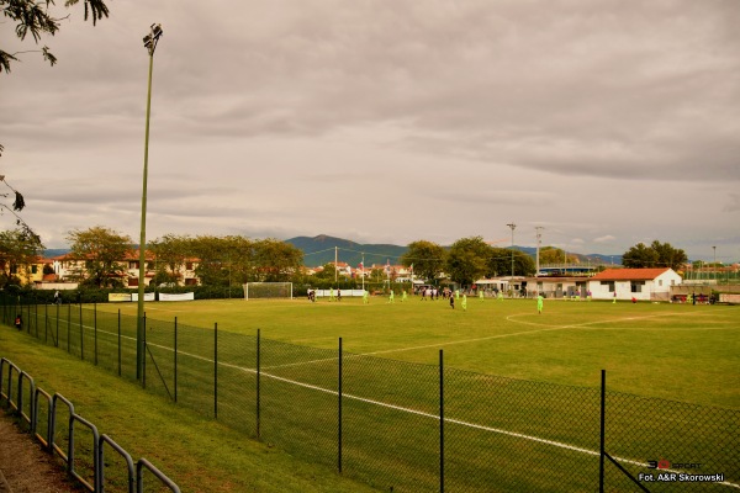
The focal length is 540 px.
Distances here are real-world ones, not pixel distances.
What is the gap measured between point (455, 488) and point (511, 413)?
4753mm

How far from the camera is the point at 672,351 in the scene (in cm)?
2391

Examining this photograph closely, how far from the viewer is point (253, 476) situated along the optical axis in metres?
9.34

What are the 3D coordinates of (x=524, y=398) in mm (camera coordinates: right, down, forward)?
(4283, 4215, 15039)

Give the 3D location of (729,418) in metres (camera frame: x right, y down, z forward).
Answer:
(8.53, 4.08, 12.90)

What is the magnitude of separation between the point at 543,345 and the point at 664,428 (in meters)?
13.8

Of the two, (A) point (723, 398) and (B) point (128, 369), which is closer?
(A) point (723, 398)

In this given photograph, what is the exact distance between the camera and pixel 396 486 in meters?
9.33

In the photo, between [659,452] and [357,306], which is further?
[357,306]

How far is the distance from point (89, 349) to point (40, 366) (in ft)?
20.0

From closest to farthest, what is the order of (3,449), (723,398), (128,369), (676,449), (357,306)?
(3,449)
(676,449)
(723,398)
(128,369)
(357,306)

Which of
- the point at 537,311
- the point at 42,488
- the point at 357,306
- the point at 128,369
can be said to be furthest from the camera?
the point at 357,306

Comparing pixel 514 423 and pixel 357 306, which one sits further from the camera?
pixel 357 306

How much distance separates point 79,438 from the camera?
10.3m

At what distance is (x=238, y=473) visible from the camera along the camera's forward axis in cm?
941

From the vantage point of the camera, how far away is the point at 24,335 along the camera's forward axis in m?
28.6

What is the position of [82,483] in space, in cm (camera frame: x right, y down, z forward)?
(-411, 339, 775)

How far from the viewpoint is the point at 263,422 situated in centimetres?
1295

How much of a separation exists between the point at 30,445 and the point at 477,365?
1471cm

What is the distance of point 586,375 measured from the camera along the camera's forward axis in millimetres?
18391

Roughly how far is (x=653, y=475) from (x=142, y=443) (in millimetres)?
9503

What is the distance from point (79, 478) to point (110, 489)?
581 mm

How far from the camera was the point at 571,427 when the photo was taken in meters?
12.3
